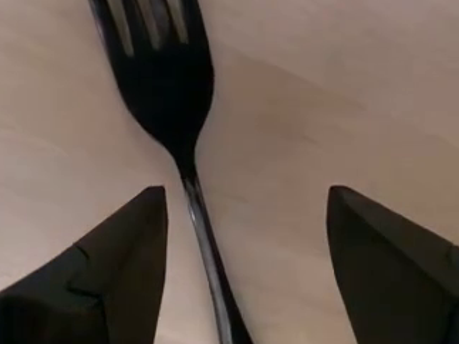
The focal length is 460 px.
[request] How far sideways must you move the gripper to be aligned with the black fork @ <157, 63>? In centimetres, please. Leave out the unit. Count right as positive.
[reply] -2.3
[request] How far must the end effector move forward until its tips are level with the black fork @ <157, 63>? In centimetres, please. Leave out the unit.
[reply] 1.5
